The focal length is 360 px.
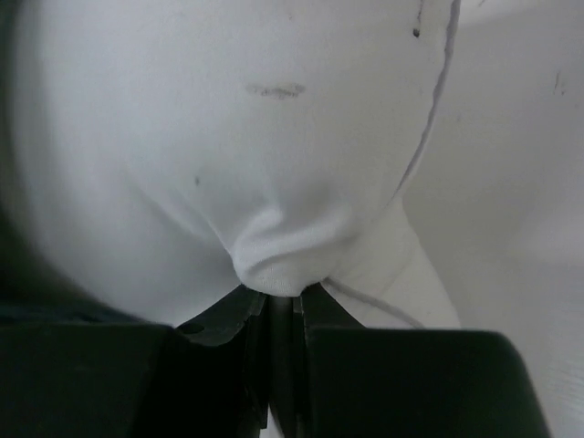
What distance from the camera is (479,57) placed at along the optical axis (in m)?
0.228

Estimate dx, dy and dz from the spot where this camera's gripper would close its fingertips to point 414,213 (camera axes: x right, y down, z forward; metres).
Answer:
(0.087, -0.021, 0.105)

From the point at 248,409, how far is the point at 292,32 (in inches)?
4.22

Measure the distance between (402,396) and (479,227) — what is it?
23.0 centimetres

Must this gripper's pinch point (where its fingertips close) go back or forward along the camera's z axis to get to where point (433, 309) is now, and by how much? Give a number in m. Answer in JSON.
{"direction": "forward", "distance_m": 0.064}

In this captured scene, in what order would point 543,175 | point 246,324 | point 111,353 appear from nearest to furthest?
1. point 111,353
2. point 246,324
3. point 543,175

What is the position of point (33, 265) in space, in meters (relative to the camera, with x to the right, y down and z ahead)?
(-0.144, 0.026, 0.190)

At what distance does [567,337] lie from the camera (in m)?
0.208

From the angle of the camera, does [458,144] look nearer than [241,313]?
No

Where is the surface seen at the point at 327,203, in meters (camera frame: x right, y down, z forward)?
(0.009, -0.004, 0.115)

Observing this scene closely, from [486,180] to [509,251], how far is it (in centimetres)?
4.7

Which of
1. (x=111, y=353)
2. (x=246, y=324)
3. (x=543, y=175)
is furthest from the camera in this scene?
(x=543, y=175)

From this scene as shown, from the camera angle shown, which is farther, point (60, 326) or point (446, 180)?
point (446, 180)

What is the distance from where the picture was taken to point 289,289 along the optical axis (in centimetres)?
10.2

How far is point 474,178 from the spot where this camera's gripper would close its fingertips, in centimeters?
15.2

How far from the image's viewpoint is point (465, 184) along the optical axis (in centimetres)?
23.6

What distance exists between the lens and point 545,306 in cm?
21.4

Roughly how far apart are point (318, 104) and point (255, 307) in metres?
0.066

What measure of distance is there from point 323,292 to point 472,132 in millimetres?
185

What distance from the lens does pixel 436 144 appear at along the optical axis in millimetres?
245

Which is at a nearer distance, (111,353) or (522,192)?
(111,353)

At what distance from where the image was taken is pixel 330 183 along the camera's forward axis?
116 mm

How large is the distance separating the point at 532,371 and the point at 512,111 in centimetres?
16.1

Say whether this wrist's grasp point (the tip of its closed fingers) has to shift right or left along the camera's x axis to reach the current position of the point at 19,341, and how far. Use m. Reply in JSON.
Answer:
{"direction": "left", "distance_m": 0.020}

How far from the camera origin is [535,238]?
0.215 m

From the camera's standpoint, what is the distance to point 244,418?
68 mm

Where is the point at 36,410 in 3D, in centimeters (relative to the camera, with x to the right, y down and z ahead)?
(-2.2, 1.6, 2.9)
